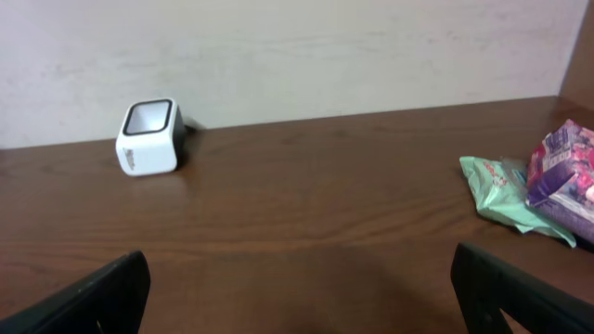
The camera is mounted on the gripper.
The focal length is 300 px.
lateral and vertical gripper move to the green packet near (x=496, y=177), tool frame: 22.9 centimetres right, 8.3 centimetres down.
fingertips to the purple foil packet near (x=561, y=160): 32.6 centimetres.
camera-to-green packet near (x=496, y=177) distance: 34.2 centimetres.
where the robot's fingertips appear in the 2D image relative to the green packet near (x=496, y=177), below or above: Below.
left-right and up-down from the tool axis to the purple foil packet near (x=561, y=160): 25.8 centimetres right, 4.4 centimetres down.
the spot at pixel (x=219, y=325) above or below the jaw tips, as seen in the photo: Below.
